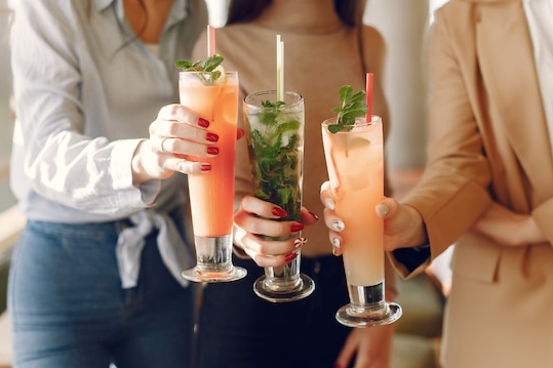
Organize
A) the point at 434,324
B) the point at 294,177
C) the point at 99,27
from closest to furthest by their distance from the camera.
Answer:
the point at 294,177
the point at 99,27
the point at 434,324

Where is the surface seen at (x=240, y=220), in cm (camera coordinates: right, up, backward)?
(-5, -5, -93)

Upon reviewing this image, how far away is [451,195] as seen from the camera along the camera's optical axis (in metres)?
1.15

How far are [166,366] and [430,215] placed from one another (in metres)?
0.57

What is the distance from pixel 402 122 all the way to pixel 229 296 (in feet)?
6.24

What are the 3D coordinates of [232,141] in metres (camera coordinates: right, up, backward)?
(-0.06, 0.06, -0.89)

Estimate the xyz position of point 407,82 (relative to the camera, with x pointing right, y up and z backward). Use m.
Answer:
(0.55, 0.42, -2.81)

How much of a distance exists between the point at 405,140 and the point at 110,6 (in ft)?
6.18

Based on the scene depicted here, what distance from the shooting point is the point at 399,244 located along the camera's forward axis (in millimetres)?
1057

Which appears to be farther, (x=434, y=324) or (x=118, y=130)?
(x=434, y=324)

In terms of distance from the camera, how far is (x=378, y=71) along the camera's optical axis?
4.19 ft

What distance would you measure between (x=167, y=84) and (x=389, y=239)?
0.48 metres

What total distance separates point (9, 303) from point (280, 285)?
0.51 meters

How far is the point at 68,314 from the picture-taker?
1.16 m

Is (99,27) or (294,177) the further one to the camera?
(99,27)

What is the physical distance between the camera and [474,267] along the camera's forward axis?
49.5 inches

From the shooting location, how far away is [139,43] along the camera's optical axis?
3.89ft

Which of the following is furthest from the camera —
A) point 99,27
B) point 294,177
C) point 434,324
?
point 434,324

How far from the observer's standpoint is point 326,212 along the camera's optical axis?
0.93 meters

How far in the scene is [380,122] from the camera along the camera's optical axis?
2.90ft

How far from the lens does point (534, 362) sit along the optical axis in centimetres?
120

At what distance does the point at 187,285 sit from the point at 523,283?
2.07 feet

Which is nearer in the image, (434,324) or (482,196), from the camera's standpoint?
(482,196)
